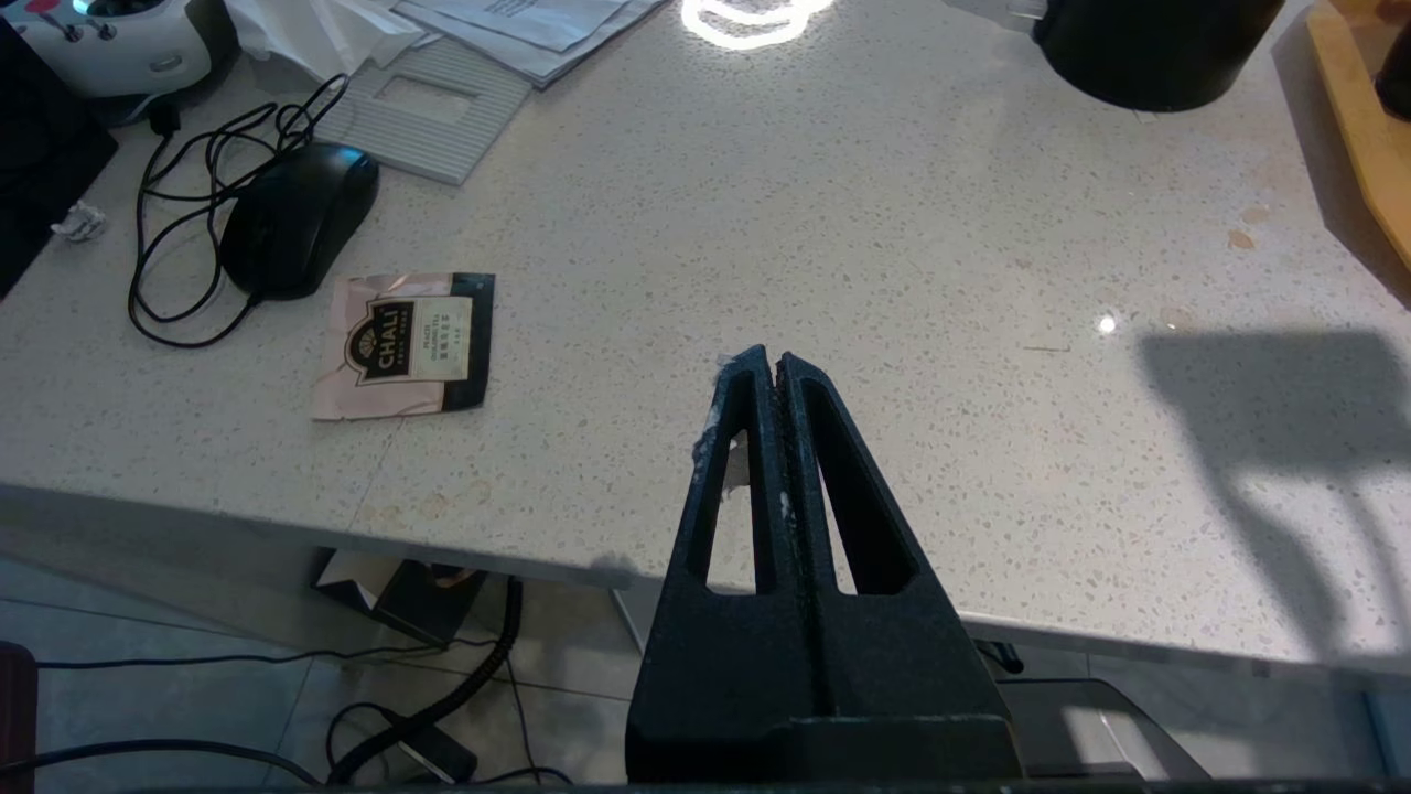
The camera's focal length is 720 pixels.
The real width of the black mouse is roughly 2.5 in.
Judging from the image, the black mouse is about 4.2 in long.
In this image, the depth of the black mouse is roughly 16.1 in.
